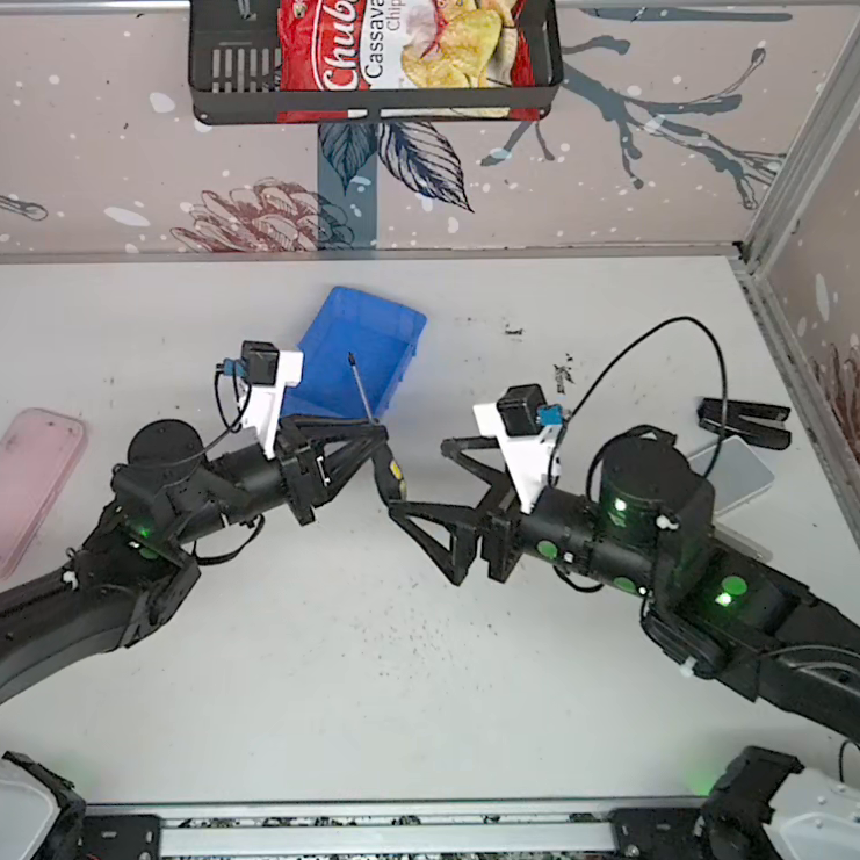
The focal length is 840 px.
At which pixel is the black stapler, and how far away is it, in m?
(752, 423), 1.021 m
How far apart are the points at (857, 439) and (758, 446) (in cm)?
15.1
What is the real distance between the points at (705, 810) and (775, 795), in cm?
6.1
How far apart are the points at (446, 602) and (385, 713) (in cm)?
13.2
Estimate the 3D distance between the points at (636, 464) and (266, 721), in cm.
47.3
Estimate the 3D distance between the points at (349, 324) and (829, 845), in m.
0.729
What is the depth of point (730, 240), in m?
1.273
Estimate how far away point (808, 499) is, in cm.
98.2
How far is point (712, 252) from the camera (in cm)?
126.3
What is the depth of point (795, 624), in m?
0.542
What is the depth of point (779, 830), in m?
0.622
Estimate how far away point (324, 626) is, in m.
0.889
